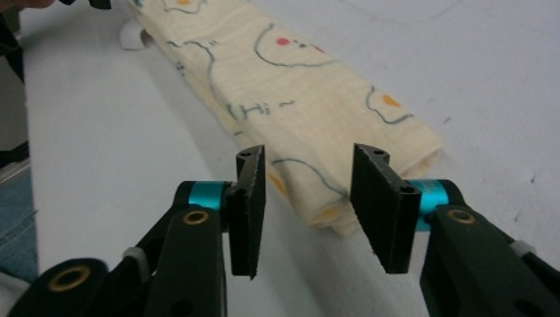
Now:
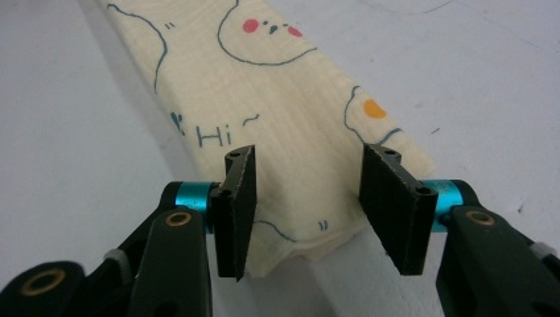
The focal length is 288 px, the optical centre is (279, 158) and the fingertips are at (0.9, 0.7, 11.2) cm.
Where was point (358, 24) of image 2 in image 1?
[372, 38]
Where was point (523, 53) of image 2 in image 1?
[529, 40]
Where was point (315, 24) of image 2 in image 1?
[335, 44]
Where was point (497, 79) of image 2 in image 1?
[503, 68]
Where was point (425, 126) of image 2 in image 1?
[438, 116]
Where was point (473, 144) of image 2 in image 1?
[484, 127]
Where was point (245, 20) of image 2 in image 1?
[277, 38]
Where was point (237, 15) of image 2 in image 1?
[271, 34]
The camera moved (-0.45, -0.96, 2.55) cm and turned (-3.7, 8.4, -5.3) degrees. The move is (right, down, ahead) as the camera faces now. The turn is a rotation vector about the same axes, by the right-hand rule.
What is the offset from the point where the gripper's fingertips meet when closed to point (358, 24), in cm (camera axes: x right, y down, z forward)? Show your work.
In image 1: (372, 38)
Lens distortion: small
Without the rotation = (372, 38) rotated by (3.7, -8.4, 5.3) degrees = (340, 28)
Disparity in x = 340 - 358 = -18 px
Pixels from centre = 340 - 279 = 61 px
Depth = (focal length × move right - pixels from centre × move ahead) / disparity = (288 × (-0.45) - 61 × 2.55) / (-18) = (-129.6 - 155.55) / (-18) = -285.15 / (-18) = 15.8 cm
Right of the camera = (x - centre x) × depth / focal length = (358 - 279) × 15.8 / 288 = 4.3 cm
Down from the camera = (y - centre y) × depth / focal length = (24 - 158) × 15.8 / 288 = -7.4 cm
Offset = (right, down, depth) - fingertips = (4.3, -7.4, 15.8) - (0.9, 0.7, 11.2) = (3.4, -8.1, 4.6) cm
Would the fingertips close on that exact spot? no
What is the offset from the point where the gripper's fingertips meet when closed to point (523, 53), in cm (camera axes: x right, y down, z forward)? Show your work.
In image 1: (529, 40)
Lens distortion: small
Without the rotation = (529, 40) rotated by (3.7, -8.4, 5.3) degrees = (477, 52)
Disparity in x = 477 - 523 = -46 px
Pixels from centre = 477 - 279 = 198 px
Depth = (focal length × move right - pixels from centre × move ahead) / disparity = (288 × (-0.45) - 198 × 2.55) / (-46) = (-129.6 - 504.9) / (-46) = -634.5 / (-46) = 13.8 cm
Right of the camera = (x - centre x) × depth / focal length = (523 - 279) × 13.8 / 288 = 11.7 cm
Down from the camera = (y - centre y) × depth / focal length = (53 - 158) × 13.8 / 288 = -5.0 cm
Offset = (right, down, depth) - fingertips = (11.7, -5.0, 13.8) - (0.9, 0.7, 11.2) = (10.8, -5.7, 2.6) cm
Would the fingertips close on that exact spot? no
